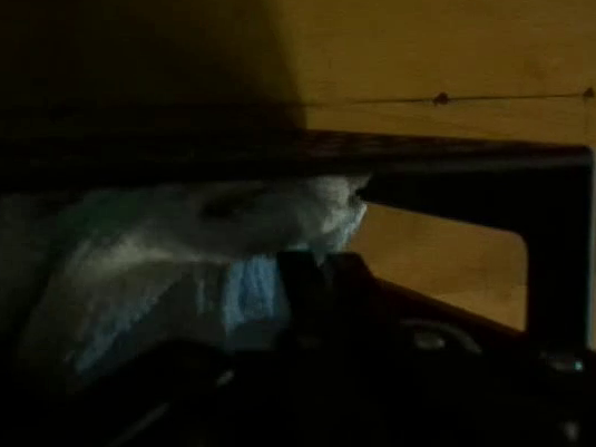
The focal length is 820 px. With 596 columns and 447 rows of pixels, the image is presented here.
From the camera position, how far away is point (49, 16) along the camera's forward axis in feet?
0.828

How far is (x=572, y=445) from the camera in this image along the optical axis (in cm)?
10.2

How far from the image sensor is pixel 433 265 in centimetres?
33.1

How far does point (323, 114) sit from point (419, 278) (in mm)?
77

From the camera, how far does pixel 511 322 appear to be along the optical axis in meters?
0.352

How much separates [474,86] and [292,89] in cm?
7.6

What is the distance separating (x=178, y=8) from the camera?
271 mm

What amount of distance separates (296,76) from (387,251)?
77 millimetres

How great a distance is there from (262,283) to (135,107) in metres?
0.109

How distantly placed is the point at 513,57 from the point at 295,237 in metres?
0.179

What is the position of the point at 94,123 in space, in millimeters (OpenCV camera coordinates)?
(-68, -33, 264)

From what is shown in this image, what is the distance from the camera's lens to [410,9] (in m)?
0.309

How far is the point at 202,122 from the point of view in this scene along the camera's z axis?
0.280 metres

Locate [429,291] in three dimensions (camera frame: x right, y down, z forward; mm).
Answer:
(50, 26, 332)

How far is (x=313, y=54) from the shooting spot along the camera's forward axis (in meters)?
0.295

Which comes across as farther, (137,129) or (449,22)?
(449,22)

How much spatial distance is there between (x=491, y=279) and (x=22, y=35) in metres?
0.206

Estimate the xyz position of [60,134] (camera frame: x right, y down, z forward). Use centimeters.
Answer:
(-7.8, -2.9, 25.9)

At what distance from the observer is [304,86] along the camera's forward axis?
29.5 centimetres
